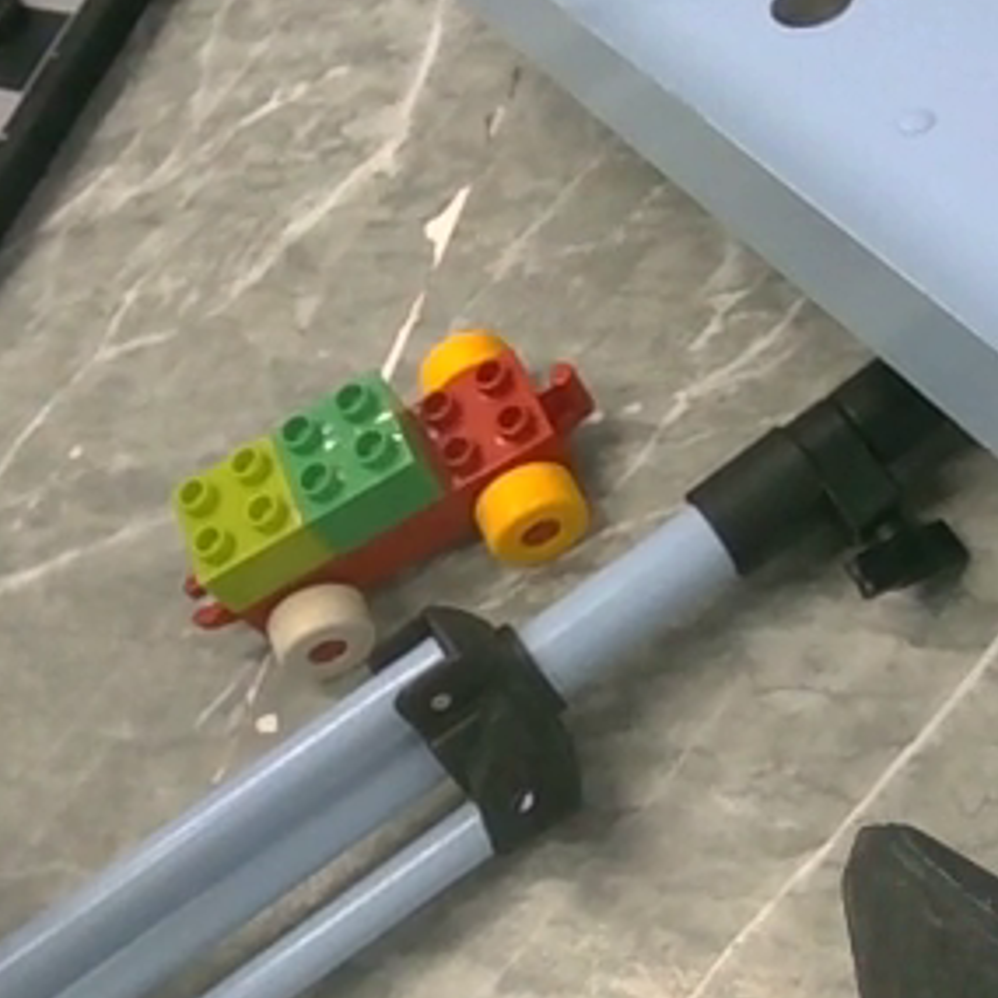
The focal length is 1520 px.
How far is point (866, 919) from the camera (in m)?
0.146
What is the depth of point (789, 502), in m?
0.347
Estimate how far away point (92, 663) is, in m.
0.448
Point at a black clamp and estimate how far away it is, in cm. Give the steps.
Position in the image: (477, 705)
Endpoints: (421, 617), (559, 820)
Apparent span = √((559 - 421)² + (820 - 617)²) = 245 px
Real span ≈ 5.6 cm
Distance = focal length × real span / apparent span = 1520 × 5.6 / 245 = 34.7 cm
